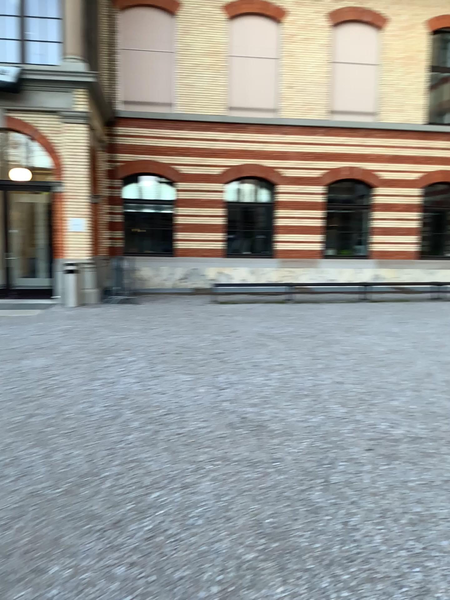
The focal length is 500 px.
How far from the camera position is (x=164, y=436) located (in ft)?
12.9

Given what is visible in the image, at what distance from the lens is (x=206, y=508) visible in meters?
2.88

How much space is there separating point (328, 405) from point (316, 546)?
7.15 feet

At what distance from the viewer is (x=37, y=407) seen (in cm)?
449

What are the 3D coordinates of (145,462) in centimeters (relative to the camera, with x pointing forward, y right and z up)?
(349, -55, -119)

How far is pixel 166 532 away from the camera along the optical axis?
2.65 metres

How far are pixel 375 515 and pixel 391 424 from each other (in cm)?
149

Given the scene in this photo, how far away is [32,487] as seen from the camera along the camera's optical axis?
3127mm

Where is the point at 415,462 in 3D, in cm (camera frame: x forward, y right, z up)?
(353, 136, -120)

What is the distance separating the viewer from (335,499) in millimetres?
3006

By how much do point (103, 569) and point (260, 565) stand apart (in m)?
0.75

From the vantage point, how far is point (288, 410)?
454 centimetres

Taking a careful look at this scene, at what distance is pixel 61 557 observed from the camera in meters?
2.44

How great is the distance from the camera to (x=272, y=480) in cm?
323

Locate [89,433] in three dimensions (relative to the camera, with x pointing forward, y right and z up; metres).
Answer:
(3.96, -1.08, -1.12)
